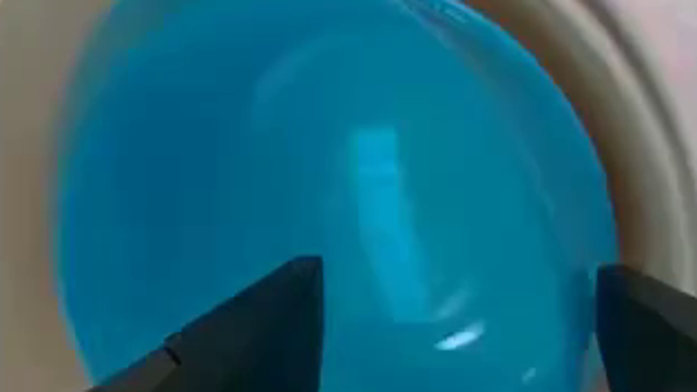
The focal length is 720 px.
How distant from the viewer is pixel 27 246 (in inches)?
7.18

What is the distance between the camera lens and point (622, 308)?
0.304ft

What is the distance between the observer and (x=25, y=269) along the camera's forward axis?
18.3cm

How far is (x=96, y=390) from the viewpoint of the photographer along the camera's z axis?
0.220 ft

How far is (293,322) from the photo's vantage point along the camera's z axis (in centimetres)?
8.7

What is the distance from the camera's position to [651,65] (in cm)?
20.6

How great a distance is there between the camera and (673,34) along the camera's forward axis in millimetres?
202

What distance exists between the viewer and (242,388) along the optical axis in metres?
0.070

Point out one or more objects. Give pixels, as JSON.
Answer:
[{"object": "bright turquoise bowl", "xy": [330, 187]}]
